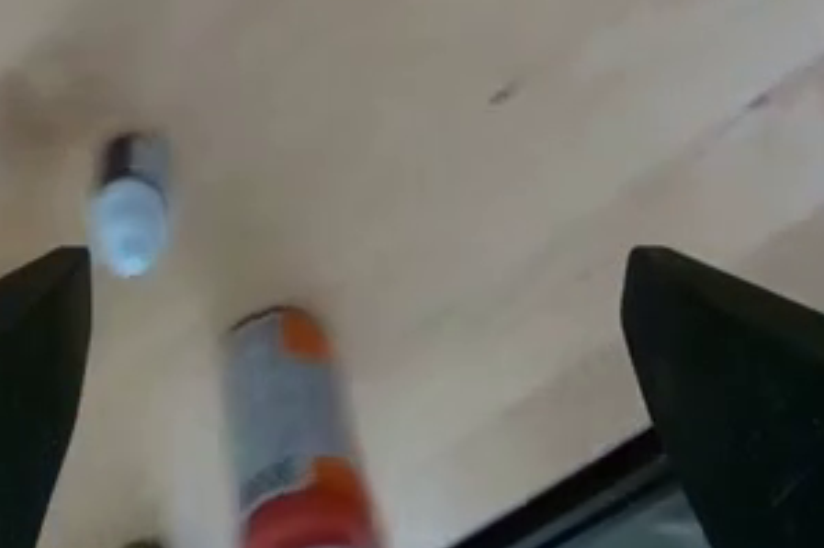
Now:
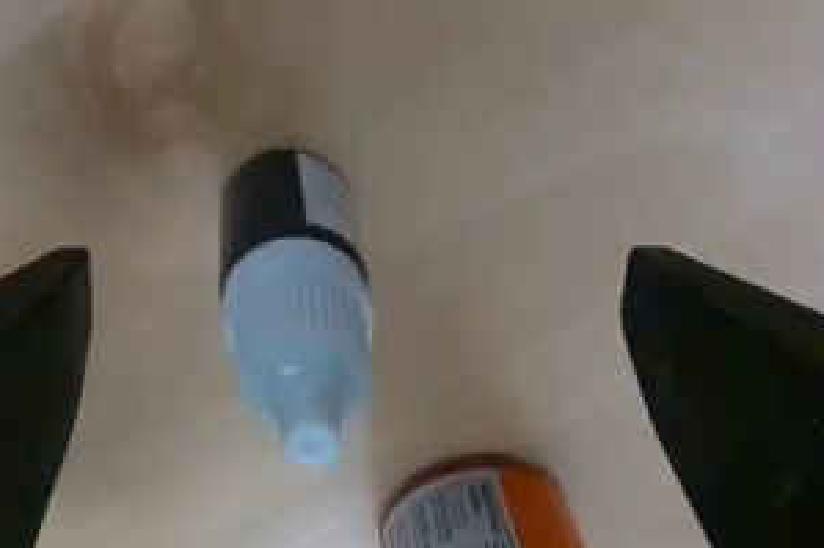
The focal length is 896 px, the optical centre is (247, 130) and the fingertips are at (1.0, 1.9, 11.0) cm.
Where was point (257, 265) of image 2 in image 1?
[108, 190]
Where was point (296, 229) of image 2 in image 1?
[127, 174]
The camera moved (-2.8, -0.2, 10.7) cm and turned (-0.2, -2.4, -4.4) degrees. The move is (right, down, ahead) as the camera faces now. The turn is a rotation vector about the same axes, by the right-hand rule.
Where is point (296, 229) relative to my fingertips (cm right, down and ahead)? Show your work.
Match in image 1: (127, 174)
Lens distortion: small
With the camera's turn undone = (127, 174) rotated by (0.2, 2.4, 4.4) degrees = (162, 163)
Parallax in x = 162 - 296 = -134 px
Pixels from centre = 162 - 247 = -85 px
Depth = (focal length · move right - pixels from centre · move ahead) / parallax = (896 · (-2.8) - (-85) · 10.7) / (-134) = (-2508.8 - (-909.5)) / (-134) = -1599.3 / (-134) = 11.9 cm
Right of the camera = (x - centre x) · depth / focal length = (296 - 247) · 11.9 / 896 = 0.7 cm
Down from the camera = (y - centre y) · depth / focal length = (229 - 130) · 11.9 / 896 = 1.3 cm
From the fingertips = (right, down, depth) - fingertips = (0.7, 1.3, 11.9) - (1.0, 1.9, 11.0) = (-0.3, -0.6, 0.9) cm
Between the fingers? maybe
